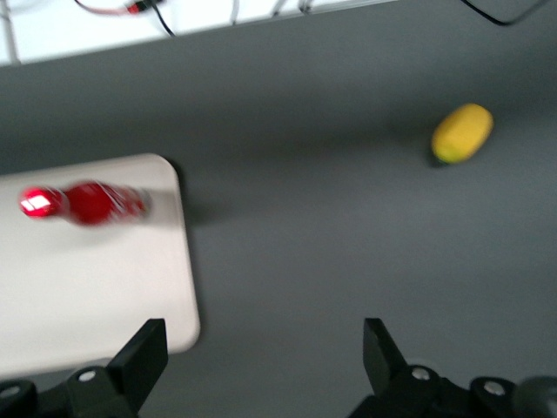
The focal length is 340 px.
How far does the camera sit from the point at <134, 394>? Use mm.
about 113 mm
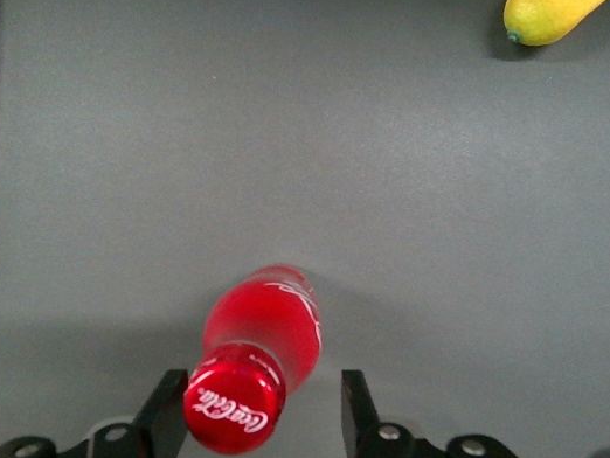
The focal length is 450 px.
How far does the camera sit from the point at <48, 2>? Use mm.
about 304 mm
